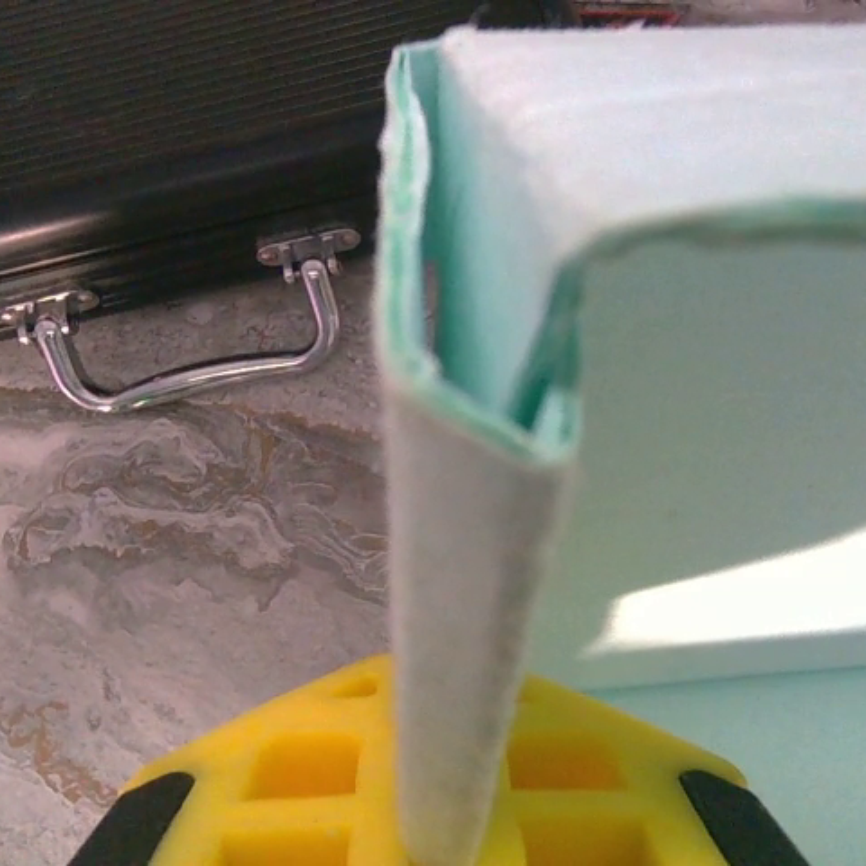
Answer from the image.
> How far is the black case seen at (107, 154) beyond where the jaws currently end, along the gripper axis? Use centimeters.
The black case seen at (107, 154) is 16.8 centimeters ahead.
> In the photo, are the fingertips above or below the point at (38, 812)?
In the photo, the fingertips are above the point at (38, 812).
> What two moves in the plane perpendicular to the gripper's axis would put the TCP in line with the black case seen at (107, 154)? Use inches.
The sideways and vertical offset from the gripper's axis to the black case seen at (107, 154) is 4.0 inches to the left and 2.2 inches up.
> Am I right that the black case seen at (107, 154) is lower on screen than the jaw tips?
No.
